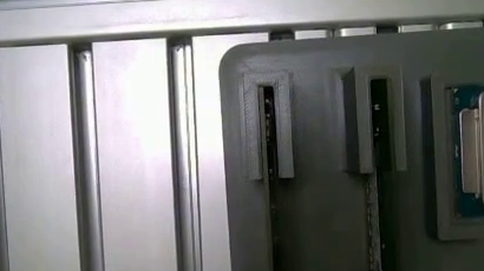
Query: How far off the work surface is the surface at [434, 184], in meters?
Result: 0.016 metres
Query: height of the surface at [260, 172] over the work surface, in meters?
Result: 0.032 metres
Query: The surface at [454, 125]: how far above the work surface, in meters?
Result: 0.019 metres
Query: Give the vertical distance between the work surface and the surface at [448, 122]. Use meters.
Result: 0.018 metres
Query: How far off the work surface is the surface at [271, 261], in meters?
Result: 0.022 metres
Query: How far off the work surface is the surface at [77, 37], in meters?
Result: 0.000 metres
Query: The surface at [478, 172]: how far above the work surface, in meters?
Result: 0.021 metres
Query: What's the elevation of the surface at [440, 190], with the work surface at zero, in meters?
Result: 0.019 metres
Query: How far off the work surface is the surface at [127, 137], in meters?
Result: 0.000 metres
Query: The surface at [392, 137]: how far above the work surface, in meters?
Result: 0.031 metres
